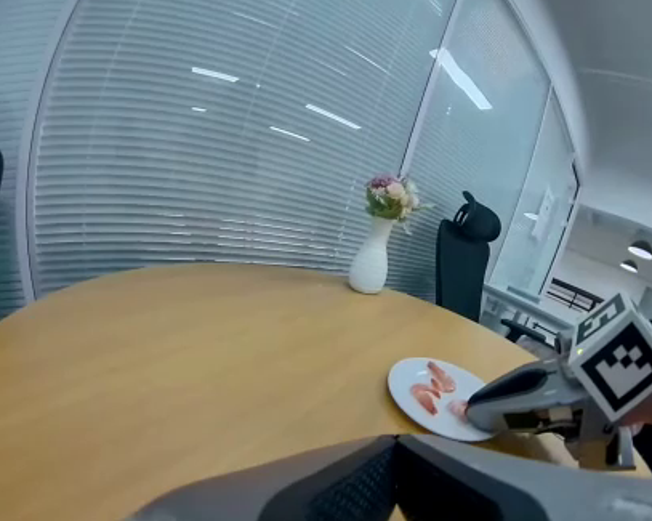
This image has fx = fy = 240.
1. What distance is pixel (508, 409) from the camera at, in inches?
6 inches.
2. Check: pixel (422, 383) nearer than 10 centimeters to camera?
nope
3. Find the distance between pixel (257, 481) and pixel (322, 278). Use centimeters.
Somewhere around 64 centimeters.
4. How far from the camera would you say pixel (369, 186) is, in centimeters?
61 centimeters from the camera.
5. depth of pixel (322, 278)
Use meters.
Its depth is about 0.69 meters.
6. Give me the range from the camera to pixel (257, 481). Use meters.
That's 0.06 meters.
